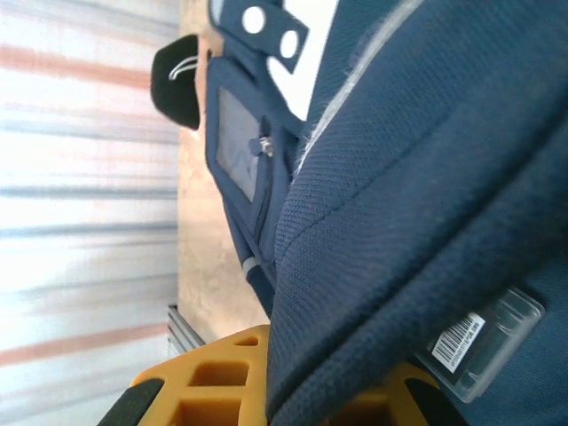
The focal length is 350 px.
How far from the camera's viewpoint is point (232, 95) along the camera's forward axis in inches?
10.75

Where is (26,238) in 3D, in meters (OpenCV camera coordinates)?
(-0.456, 0.046, 0.603)

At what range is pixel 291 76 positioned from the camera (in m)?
0.198

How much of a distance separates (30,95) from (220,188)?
474mm

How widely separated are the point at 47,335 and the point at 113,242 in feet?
0.672

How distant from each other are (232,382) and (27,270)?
27.85 inches

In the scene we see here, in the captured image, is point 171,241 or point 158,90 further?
point 171,241

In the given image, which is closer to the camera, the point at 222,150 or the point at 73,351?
the point at 222,150

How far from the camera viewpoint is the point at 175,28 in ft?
2.237

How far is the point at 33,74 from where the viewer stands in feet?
1.912

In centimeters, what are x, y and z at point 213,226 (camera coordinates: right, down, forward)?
(-10.9, 2.2, 52.7)

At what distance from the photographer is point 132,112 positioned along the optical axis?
66.8 centimetres

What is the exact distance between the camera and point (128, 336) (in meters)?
0.717

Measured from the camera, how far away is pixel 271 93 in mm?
214

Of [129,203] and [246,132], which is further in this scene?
[129,203]

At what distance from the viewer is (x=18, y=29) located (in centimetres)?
56.2

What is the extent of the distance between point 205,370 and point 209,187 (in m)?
0.481
